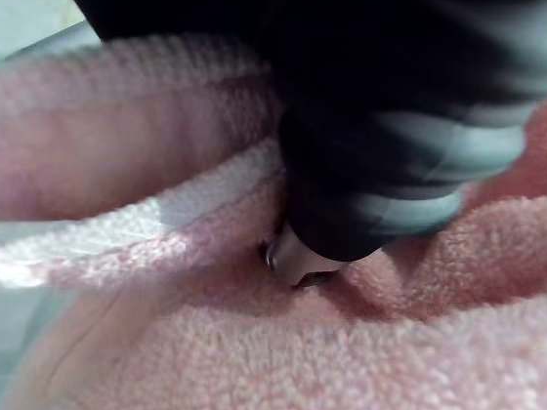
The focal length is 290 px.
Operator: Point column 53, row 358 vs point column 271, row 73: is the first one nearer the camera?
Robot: no
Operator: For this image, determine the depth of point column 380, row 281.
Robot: The depth at point column 380, row 281 is 7.9cm.
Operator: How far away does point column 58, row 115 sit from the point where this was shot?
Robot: Point column 58, row 115 appears at a camera distance of 8.9cm.
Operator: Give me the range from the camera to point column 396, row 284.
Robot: Point column 396, row 284 has a depth from the camera of 7.8cm.
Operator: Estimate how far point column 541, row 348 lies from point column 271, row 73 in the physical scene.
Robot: The segment joining point column 271, row 73 and point column 541, row 348 has a length of 8.7cm.
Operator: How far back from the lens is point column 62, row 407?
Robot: In this image, the depth of point column 62, row 407 is roughly 9.4cm.
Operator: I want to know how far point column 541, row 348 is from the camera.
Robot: The range from the camera to point column 541, row 348 is 5.6cm.
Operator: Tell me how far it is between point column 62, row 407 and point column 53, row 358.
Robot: The distance separating point column 62, row 407 and point column 53, row 358 is roughly 2.5cm.
